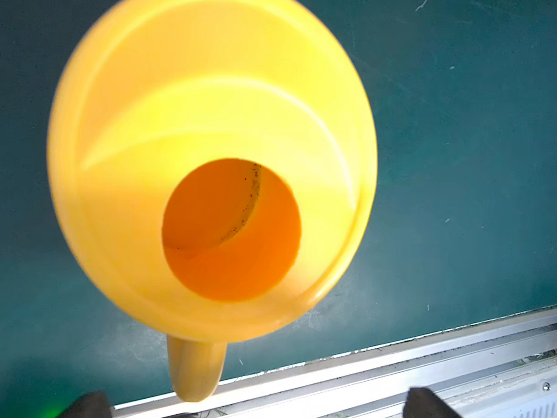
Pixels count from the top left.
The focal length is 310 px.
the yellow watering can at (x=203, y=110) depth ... 7 centimeters
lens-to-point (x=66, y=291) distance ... 18 centimeters
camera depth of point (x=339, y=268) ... 9 centimeters
